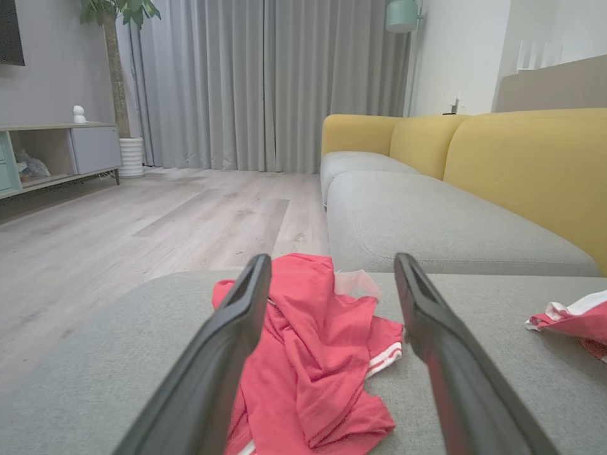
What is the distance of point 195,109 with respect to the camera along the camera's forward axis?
140.94 inches

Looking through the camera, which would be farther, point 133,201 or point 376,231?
point 133,201

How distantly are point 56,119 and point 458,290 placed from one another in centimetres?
307.0

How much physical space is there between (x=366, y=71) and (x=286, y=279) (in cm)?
365.9

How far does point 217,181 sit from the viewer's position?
3.093 metres

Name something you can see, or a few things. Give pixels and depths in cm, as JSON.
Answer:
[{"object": "yellow backrest", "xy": [591, 190], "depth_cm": 69.5}]

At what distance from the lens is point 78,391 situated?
263 millimetres

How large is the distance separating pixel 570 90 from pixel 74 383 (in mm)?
1698

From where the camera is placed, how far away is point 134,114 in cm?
357.6

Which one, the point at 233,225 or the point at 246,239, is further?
the point at 233,225

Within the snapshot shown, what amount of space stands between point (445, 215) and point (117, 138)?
9.123 ft

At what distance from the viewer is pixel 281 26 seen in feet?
10.827

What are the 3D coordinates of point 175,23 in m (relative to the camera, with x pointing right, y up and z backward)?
(-1.307, 2.094, -3.317)

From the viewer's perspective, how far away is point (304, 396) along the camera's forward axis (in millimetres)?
204

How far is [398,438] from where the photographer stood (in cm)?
20.1

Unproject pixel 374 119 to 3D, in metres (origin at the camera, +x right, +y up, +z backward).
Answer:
(0.637, 0.966, -2.742)

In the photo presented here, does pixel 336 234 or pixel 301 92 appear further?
pixel 301 92

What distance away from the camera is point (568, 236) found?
0.749 meters
